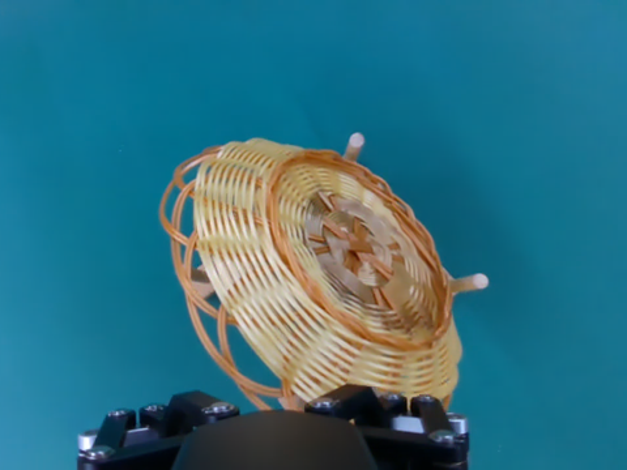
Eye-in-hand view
Would the spot at pixel (311, 167) be more than 0.8m from the camera in this shot?

no

Which has the larger distance to the camera, the spot at pixel (218, 244) or the spot at pixel (498, 423)?

the spot at pixel (498, 423)

Distance of the spot at pixel (483, 136) relative to the spot at pixel (166, 248)? Roughly is fine.

0.26m

What's the distance between the spot at pixel (498, 423) and the spot at pixel (218, 244)? Roughly is fine.

0.27m

If you measured from the camera, would the spot at pixel (230, 304) or the spot at pixel (483, 136) be closer?

the spot at pixel (230, 304)

The spot at pixel (166, 248) is how far from the camera? Roughly is fine.

0.45m

So how far away from us is the spot at pixel (268, 80) in this picture? Roughly is fine.

0.47m

Now find how far the spot at pixel (230, 304) is from the spot at pixel (311, 167). Roughly is fine.

0.12m

